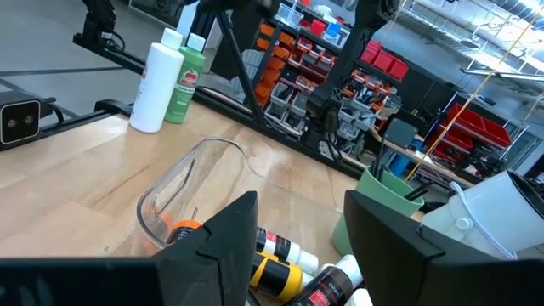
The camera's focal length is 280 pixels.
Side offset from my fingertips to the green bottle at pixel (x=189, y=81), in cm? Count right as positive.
-16.0
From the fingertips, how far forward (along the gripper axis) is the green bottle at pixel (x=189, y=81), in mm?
408
